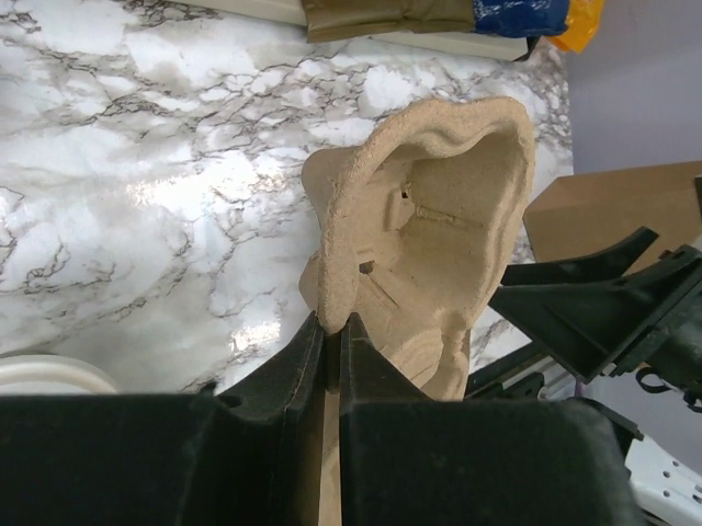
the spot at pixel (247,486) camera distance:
4.8 centimeters.
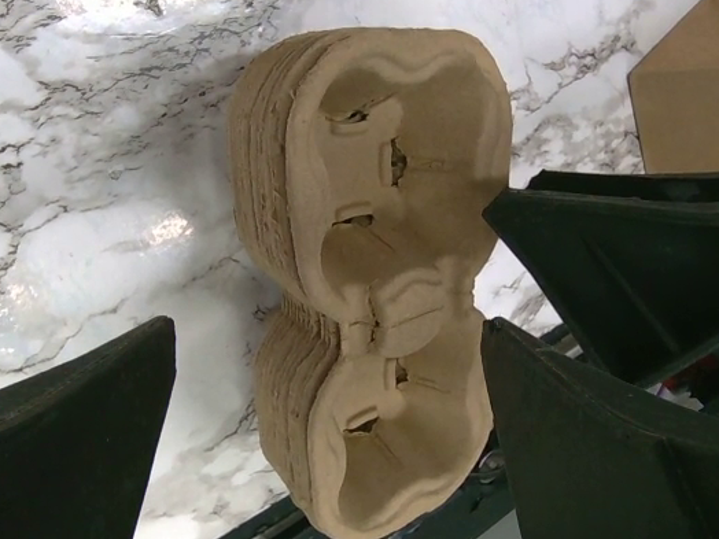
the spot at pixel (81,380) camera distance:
9.7 centimeters.
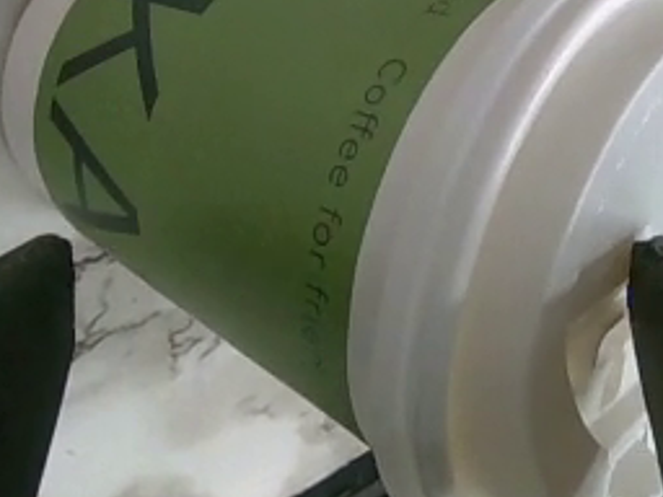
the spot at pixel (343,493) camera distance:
33.6 centimeters.
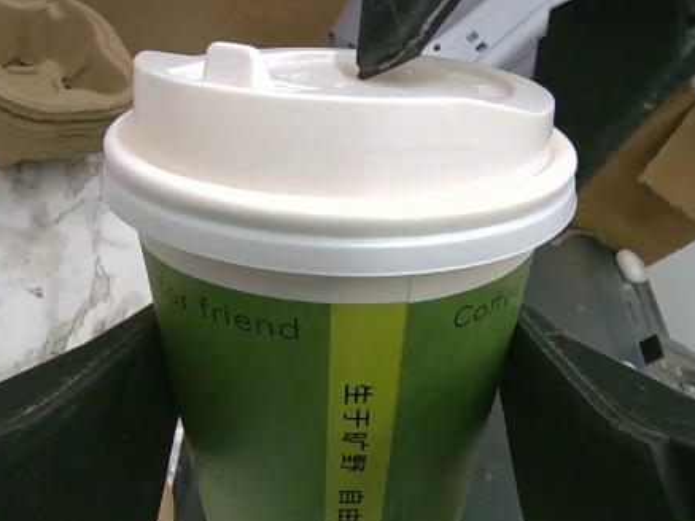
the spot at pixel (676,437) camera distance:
6.7 centimeters.
